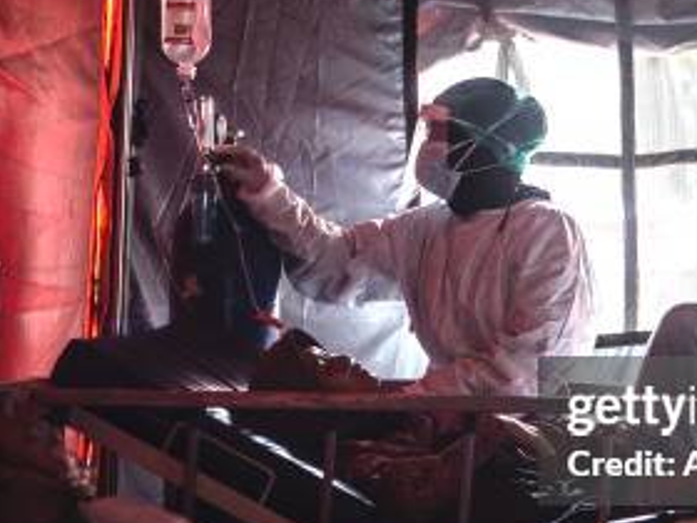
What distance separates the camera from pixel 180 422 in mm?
4791

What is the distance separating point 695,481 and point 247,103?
233cm

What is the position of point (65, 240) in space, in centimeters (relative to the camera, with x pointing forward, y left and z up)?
(662, 83, 6)

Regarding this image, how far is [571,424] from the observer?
16.6 feet

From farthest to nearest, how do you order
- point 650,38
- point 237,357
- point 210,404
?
point 650,38, point 237,357, point 210,404

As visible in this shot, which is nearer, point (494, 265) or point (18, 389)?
point (18, 389)

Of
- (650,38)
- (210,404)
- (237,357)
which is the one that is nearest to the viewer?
(210,404)

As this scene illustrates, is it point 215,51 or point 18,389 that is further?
point 215,51

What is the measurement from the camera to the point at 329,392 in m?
5.11

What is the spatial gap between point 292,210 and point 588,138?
124cm

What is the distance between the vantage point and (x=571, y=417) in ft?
16.5

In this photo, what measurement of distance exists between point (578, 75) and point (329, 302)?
1.16 m

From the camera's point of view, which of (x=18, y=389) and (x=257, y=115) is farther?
(x=257, y=115)

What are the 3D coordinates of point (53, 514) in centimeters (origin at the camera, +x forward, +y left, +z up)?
(371, 48, -42)

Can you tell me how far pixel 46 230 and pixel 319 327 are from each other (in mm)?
952

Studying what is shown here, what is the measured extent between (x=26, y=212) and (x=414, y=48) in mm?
1349

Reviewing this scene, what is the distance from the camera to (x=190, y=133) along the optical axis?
6.86 metres

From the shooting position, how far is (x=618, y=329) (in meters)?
6.97

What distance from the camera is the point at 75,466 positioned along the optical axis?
3.79m

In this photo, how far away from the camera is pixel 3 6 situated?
6.31 metres

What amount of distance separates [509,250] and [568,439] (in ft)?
3.48

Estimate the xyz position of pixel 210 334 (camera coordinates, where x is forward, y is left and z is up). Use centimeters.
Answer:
(568, 35, -19)

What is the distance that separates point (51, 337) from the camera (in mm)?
6557
